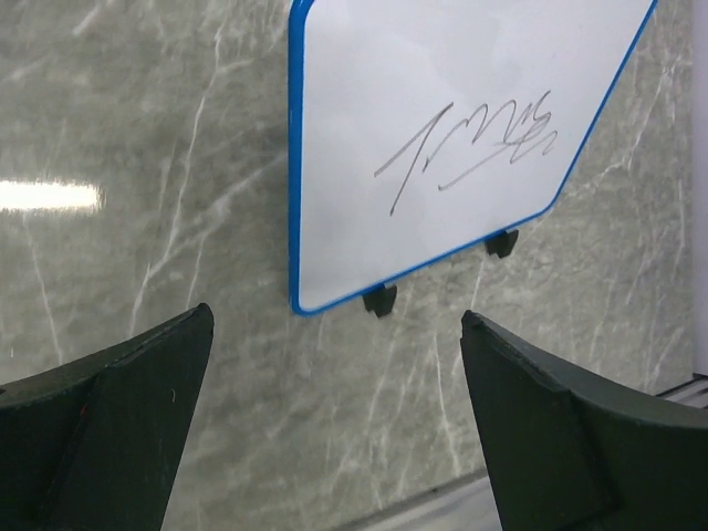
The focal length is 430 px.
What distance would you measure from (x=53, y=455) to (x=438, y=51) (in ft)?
0.760

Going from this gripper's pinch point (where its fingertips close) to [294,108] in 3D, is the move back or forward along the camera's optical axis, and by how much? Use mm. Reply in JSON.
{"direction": "forward", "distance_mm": 51}

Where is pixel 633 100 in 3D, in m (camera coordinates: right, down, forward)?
(0.370, -0.222, 0.564)

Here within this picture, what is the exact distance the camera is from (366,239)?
0.965 ft

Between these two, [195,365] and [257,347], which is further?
[257,347]

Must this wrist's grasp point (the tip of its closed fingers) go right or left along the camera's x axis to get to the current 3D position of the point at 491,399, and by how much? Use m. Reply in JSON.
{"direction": "right", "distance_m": 0.044}

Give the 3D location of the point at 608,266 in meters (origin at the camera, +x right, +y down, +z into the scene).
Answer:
(0.325, -0.003, 0.544)

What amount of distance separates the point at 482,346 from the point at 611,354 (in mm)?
526

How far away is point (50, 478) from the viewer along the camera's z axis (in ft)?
0.234

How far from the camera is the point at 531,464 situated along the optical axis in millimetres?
92

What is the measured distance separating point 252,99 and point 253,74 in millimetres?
18

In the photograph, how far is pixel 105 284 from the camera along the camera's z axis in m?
0.267

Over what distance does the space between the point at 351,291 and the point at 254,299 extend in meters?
0.071

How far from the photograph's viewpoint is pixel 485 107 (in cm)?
27.7

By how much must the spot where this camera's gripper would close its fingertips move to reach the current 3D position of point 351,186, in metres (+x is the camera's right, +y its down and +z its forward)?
(0.005, -0.066, 0.104)

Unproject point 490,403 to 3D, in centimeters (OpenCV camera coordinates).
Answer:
(3.8, 3.7, 11.8)

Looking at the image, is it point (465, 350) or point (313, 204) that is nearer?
point (465, 350)

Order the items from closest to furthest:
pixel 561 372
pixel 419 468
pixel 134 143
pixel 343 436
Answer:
pixel 561 372 → pixel 134 143 → pixel 343 436 → pixel 419 468

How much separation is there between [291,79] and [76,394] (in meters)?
0.157

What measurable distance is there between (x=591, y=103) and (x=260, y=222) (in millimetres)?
286

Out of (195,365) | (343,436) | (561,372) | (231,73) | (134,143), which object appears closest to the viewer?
(561,372)

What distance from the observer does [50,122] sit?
0.820 feet

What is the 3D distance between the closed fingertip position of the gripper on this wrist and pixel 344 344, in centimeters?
20.9

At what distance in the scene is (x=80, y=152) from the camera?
0.258m

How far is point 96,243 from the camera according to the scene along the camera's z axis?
264 mm

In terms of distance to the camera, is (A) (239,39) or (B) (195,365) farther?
(A) (239,39)

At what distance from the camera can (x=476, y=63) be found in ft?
0.812
